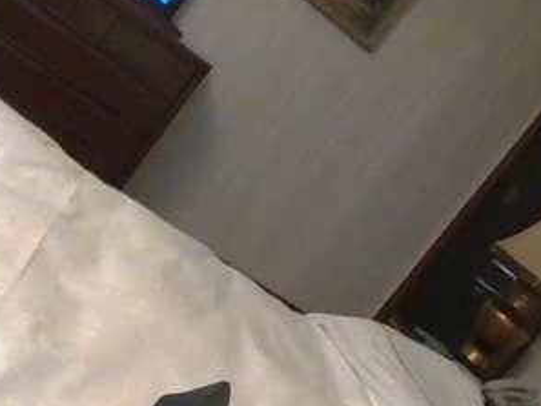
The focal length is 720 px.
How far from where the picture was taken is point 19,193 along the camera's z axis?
1180mm

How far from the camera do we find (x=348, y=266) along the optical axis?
387.8 cm

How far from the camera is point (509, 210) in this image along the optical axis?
3.630 meters

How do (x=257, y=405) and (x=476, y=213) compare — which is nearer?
(x=257, y=405)

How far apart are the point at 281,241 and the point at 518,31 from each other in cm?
165.1

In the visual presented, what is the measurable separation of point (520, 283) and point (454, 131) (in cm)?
128.1

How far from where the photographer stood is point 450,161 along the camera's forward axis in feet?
12.452

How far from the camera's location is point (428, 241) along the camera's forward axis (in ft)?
12.817

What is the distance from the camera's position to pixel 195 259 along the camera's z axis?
4.969 feet

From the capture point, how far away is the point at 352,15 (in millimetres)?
3512

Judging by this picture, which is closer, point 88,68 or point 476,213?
point 88,68

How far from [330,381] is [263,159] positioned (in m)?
2.276

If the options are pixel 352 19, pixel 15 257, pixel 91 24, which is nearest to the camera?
pixel 15 257

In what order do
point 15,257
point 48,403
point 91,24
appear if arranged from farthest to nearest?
point 91,24, point 15,257, point 48,403

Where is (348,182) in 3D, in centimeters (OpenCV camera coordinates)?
(41.5, -10.4, 375.3)

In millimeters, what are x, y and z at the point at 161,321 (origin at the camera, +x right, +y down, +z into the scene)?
(-164, 181, 1117)

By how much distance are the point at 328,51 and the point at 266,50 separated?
0.304 meters

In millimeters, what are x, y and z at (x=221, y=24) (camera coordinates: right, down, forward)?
(-221, -835, 3456)

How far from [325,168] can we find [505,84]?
106.1 centimetres

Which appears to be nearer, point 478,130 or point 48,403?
point 48,403

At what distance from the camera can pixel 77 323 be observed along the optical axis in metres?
0.949

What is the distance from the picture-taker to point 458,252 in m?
3.729

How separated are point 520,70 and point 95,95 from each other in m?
2.155
